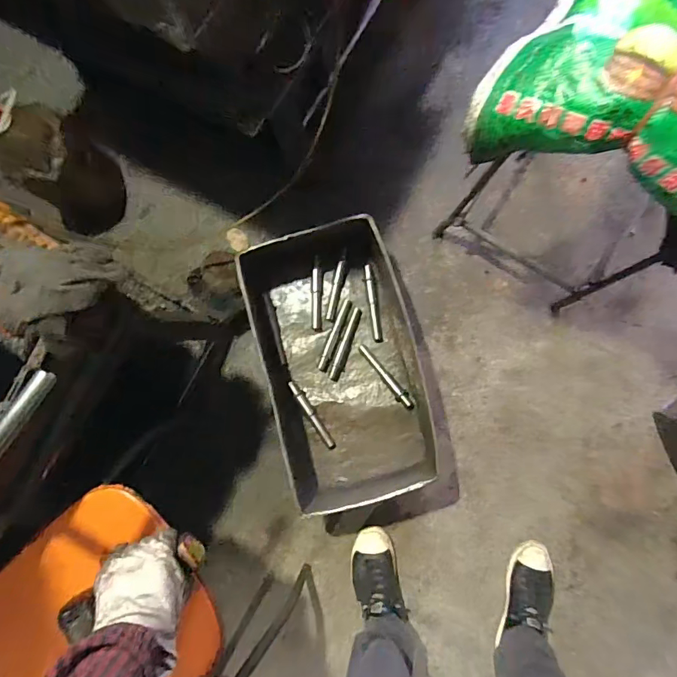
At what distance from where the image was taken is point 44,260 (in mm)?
509

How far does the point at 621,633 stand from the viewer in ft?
3.445

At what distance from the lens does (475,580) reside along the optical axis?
106.7cm

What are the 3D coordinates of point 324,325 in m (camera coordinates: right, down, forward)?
(-0.036, -0.033, 1.117)

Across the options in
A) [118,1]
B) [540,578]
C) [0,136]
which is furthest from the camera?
[540,578]

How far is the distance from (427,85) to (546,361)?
0.792 meters

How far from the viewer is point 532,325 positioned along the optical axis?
109.1cm

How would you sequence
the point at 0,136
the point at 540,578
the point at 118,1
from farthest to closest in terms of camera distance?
the point at 540,578 > the point at 0,136 > the point at 118,1

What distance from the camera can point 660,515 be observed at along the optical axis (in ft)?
3.567

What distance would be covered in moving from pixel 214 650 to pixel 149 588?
20.2cm

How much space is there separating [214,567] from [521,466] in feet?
2.611

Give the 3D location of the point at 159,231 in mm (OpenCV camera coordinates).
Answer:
(-477, -285, 1175)

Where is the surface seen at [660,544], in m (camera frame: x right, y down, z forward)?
(0.777, 0.497, 1.061)

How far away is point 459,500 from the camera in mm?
1081

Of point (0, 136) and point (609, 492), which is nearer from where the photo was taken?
point (0, 136)

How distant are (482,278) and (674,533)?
2.606ft

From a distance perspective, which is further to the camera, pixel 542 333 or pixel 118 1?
pixel 542 333

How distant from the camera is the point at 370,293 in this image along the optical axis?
1.114 metres

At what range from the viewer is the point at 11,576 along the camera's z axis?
676mm

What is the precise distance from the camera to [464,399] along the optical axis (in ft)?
3.609

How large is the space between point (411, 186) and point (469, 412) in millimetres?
601

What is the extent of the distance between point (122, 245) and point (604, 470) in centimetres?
135.0
